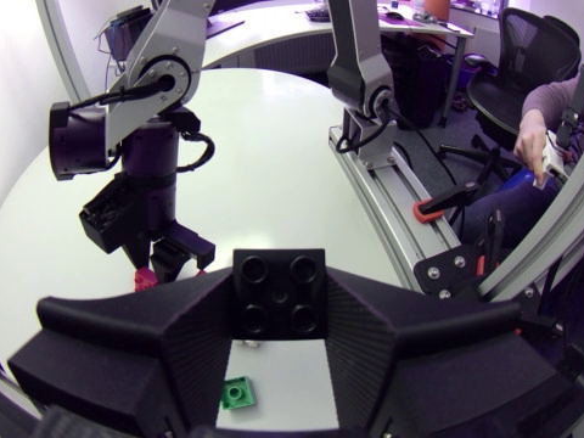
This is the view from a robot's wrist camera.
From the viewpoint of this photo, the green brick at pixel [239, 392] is 23.2 centimeters away.
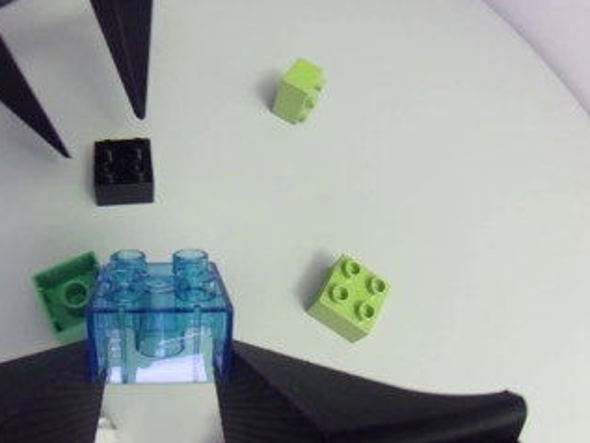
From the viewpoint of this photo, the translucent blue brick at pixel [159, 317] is 8.4 centimeters away.
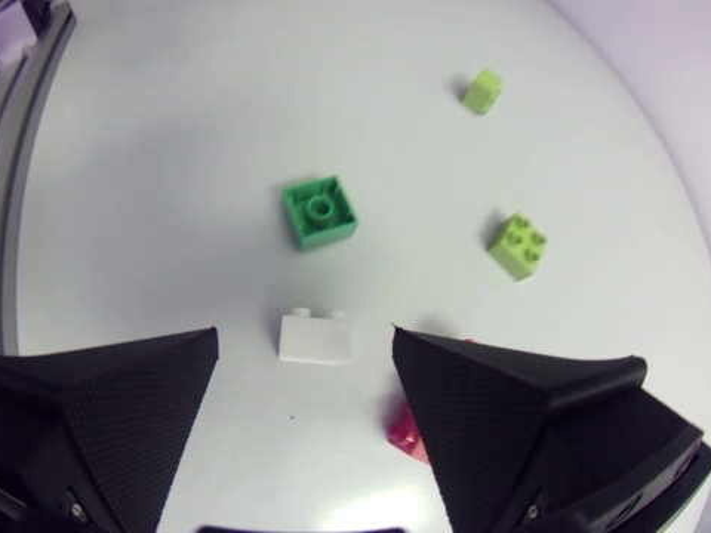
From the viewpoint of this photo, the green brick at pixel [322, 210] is 18.1 centimeters away.
